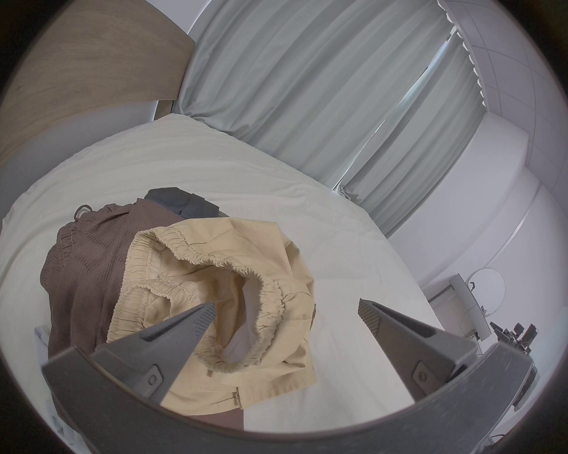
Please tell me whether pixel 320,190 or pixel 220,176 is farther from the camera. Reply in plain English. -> Pixel 320,190, it's more distant.
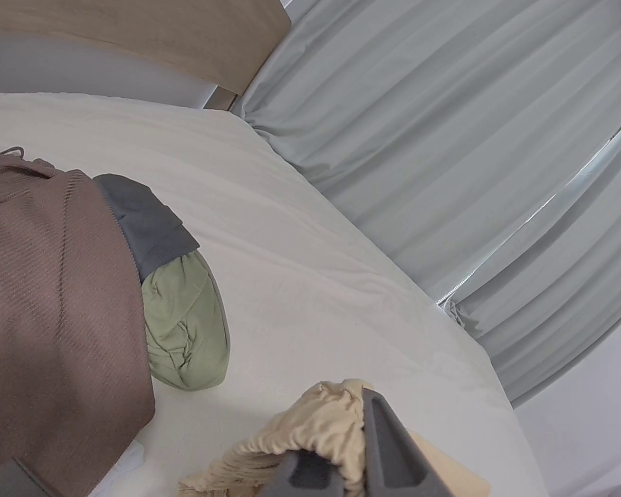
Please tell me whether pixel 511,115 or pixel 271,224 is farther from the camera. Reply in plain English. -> Pixel 511,115, it's more distant.
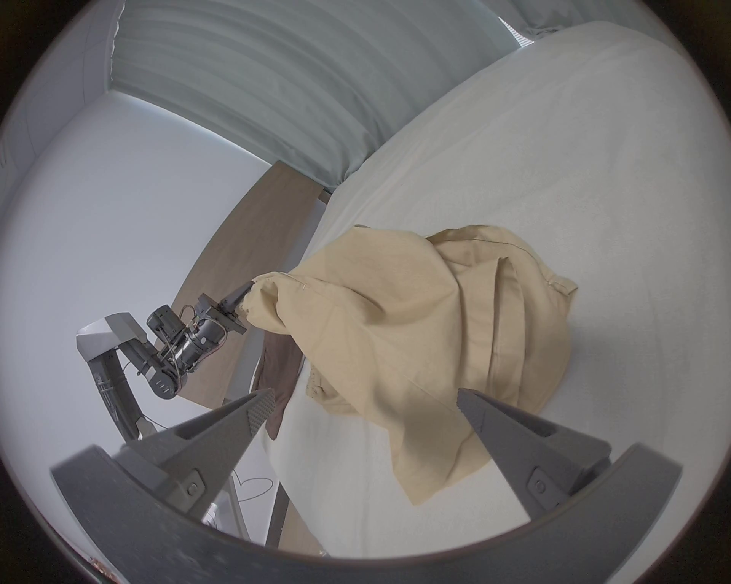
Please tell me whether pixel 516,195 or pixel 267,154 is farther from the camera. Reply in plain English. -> Pixel 267,154, it's more distant.
